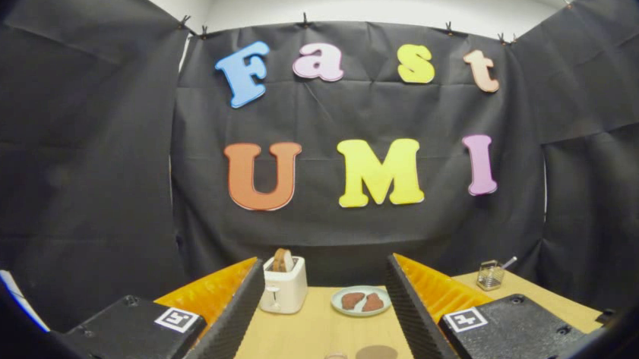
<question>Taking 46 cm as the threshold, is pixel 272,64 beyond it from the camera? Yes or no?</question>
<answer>Yes.</answer>
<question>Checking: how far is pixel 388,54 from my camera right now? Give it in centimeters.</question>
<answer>104.5 cm.</answer>
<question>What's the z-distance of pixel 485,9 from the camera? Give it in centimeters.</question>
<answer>117.5 cm.</answer>
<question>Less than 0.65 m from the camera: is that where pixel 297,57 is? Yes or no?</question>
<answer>No.</answer>
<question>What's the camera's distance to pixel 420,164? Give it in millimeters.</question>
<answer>965 mm.</answer>
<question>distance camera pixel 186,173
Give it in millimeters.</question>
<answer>942 mm.</answer>
